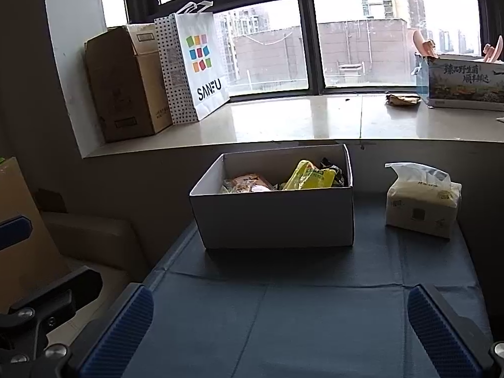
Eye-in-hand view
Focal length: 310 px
If the robot finishes with the tissue pack and moves on to the yellow packet at (308, 176), is its sideways motion in the image to the left or right? Answer: Left.
Is it wrong to say that the yellow packet at (308, 176) sits left of the tissue pack from the camera's point of view? Answer: No.
